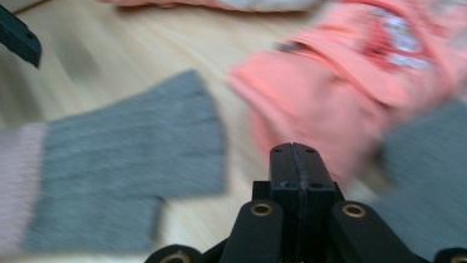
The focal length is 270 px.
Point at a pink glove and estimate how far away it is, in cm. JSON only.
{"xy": [393, 49], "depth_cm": 15.4}
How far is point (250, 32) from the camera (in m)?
0.22
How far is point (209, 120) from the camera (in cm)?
17.5
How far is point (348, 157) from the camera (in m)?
0.12
